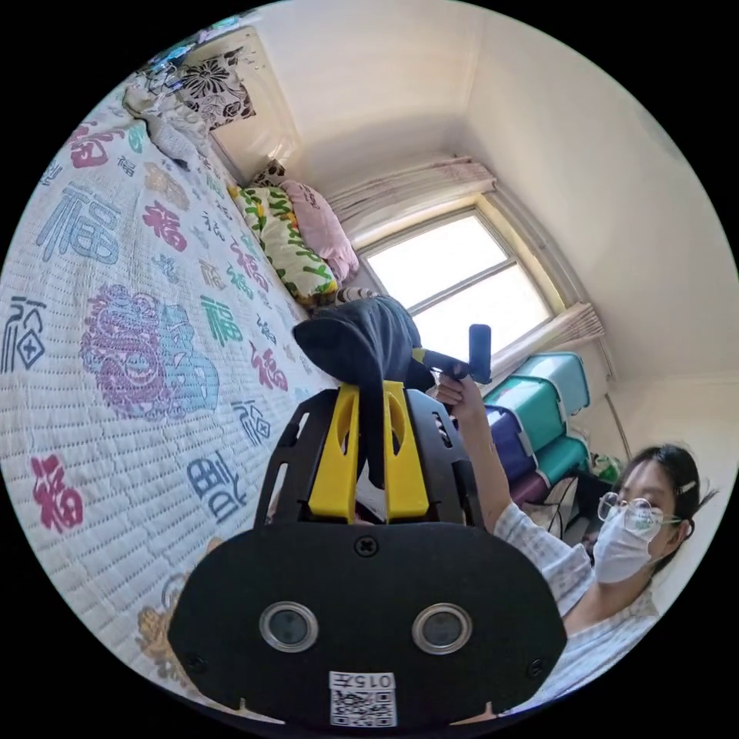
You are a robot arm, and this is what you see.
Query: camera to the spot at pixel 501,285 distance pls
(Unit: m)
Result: 1.82 metres.
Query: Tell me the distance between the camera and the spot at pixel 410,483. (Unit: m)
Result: 0.07 metres.
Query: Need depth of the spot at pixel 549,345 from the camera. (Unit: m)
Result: 1.39 metres.
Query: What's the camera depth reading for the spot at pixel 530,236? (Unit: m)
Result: 1.53 metres.
